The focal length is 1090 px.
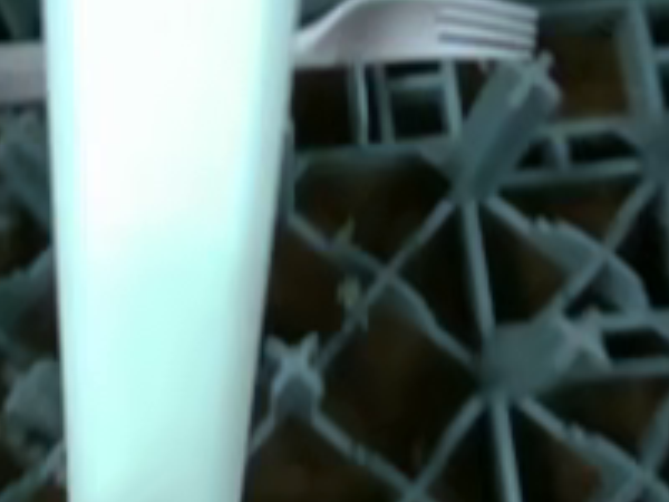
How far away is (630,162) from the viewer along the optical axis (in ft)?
0.978

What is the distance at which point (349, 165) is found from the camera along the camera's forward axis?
29.8 cm

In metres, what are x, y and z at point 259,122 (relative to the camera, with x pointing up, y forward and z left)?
(0.008, 0.064, 0.005)

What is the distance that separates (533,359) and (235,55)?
23.0cm

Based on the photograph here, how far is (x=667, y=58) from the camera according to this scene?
0.305 metres

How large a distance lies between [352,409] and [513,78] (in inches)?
3.77

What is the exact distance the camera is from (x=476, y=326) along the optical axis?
289mm

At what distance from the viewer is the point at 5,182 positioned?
28.9 cm

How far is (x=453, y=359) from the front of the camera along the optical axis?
0.952 feet

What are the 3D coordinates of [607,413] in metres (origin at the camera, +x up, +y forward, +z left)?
(-0.040, 0.286, -0.066)

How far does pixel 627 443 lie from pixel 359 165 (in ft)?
0.315

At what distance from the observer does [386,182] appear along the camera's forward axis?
0.974ft

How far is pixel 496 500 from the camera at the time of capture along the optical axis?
0.928ft

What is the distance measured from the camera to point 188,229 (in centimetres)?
6.6

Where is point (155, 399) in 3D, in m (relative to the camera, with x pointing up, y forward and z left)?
(-0.010, 0.073, 0.012)
